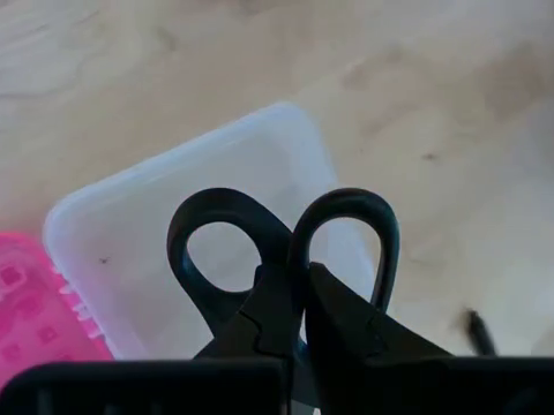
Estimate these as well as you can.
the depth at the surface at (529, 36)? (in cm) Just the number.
29.7
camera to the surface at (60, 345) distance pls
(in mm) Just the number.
181
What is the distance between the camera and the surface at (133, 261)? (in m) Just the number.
0.193
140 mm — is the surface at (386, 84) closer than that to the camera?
nope
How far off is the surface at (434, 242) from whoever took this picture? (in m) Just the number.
0.279
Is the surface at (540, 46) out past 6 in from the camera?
yep
